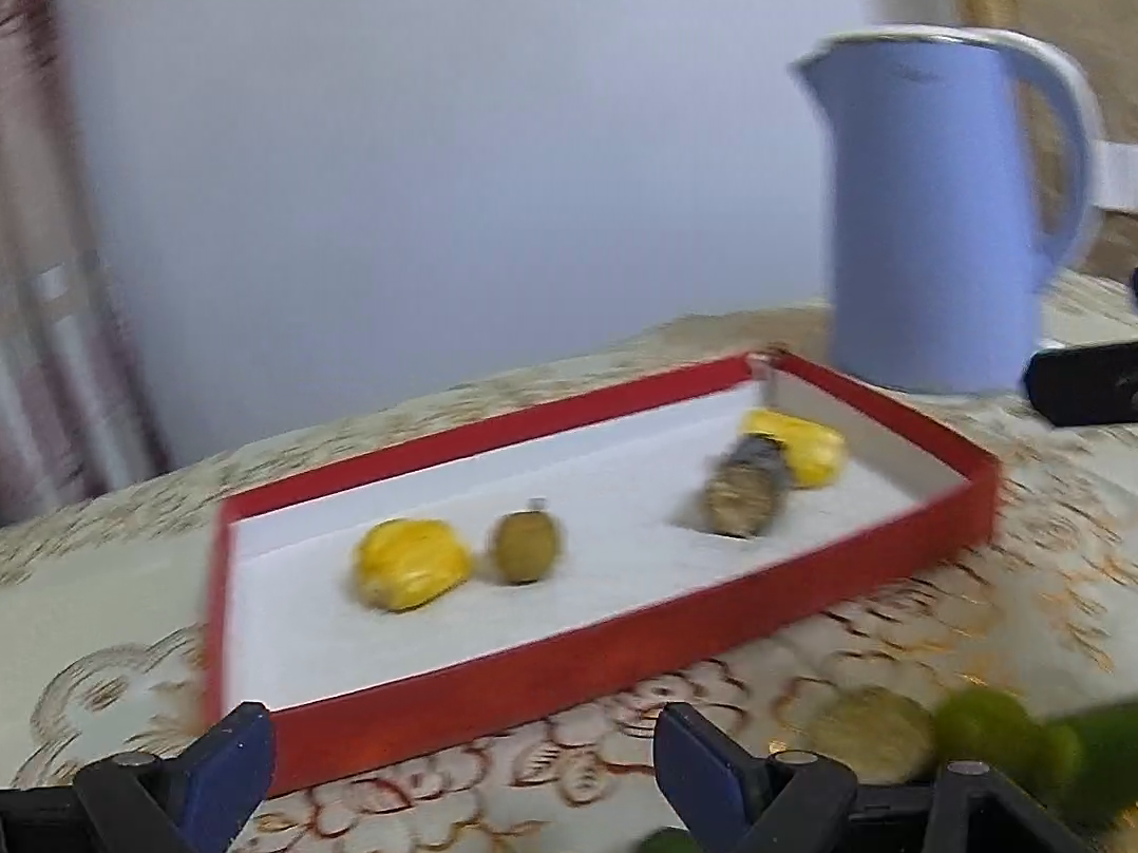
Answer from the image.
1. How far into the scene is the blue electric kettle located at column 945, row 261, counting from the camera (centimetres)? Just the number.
39.2
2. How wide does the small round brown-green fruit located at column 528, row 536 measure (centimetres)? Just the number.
3.0
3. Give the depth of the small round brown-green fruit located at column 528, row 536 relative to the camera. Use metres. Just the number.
0.312
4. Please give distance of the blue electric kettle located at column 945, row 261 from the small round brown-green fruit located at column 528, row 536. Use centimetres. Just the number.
31.9
